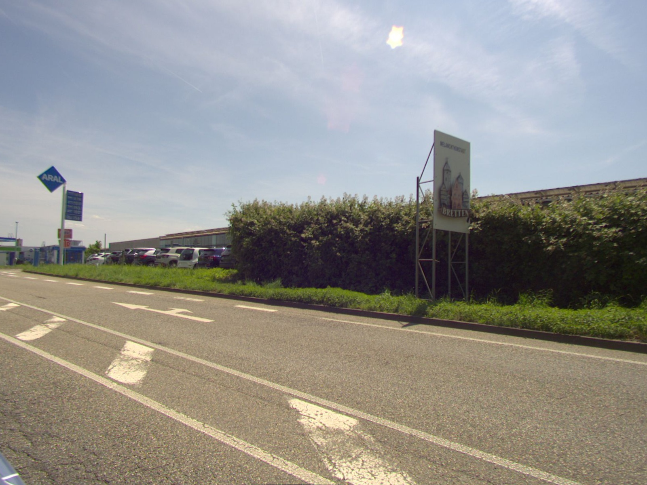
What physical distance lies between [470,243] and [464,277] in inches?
35.9

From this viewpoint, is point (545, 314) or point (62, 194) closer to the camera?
point (545, 314)

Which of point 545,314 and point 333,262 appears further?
point 333,262

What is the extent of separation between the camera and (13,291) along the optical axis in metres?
15.7

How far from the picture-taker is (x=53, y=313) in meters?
9.57

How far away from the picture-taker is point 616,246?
27.0 ft

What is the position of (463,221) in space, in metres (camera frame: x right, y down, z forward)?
(3.48, -0.51, 10.33)

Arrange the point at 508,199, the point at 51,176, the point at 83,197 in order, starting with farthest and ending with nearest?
1. the point at 83,197
2. the point at 51,176
3. the point at 508,199

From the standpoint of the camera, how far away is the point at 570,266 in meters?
9.21

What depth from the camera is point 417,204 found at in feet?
40.2

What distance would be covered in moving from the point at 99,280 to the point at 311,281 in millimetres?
11798

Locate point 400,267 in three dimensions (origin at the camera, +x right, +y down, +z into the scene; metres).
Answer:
(2.26, 0.73, 12.13)

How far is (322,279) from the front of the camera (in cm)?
1284

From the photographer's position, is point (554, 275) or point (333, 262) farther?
point (333, 262)

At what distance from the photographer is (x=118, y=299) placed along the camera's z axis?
1298 cm

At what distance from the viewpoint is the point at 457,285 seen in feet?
40.3

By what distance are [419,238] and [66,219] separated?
3031 cm

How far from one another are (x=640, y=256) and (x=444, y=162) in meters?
4.21

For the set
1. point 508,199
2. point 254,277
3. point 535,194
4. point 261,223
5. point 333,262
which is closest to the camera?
point 508,199

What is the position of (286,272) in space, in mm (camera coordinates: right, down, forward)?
(-1271, 996, 13949)

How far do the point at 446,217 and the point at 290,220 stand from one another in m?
6.12

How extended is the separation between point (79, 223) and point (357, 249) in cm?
2874

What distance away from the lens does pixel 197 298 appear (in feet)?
42.3
